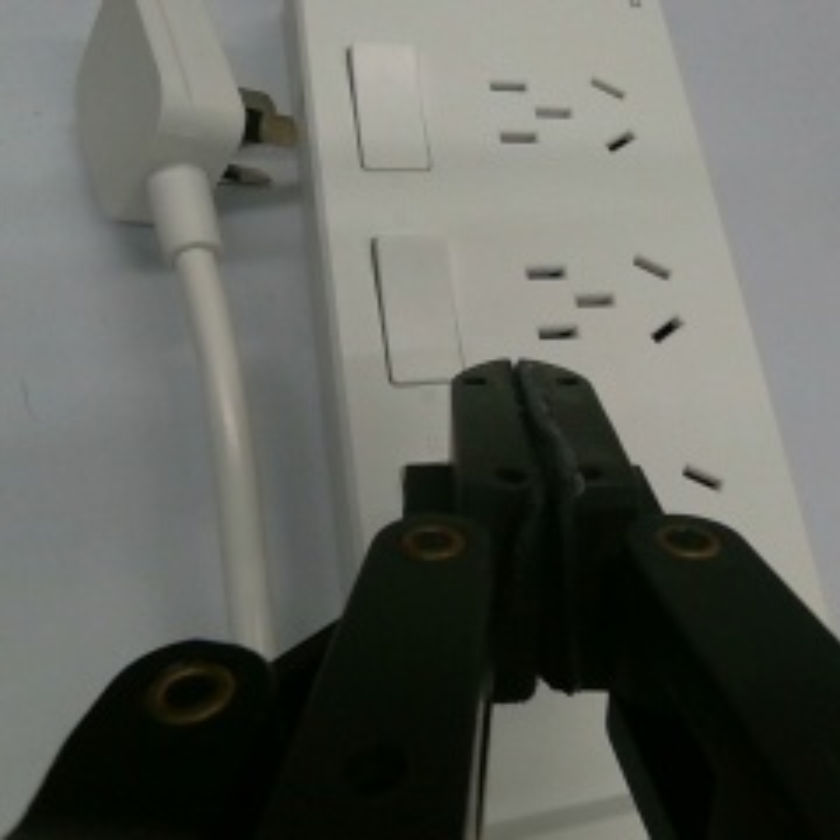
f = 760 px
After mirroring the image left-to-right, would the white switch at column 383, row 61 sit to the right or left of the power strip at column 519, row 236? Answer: right
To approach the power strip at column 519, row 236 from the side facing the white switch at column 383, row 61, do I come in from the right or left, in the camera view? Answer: left
